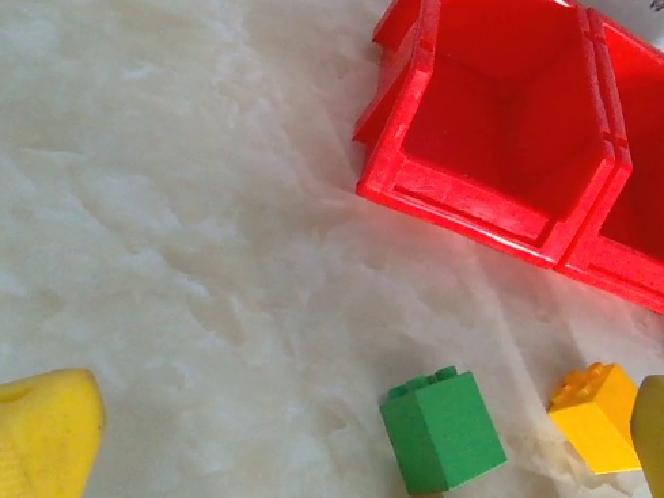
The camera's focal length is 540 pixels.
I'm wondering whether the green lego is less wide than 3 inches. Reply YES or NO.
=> YES
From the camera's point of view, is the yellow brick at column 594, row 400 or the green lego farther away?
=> The yellow brick
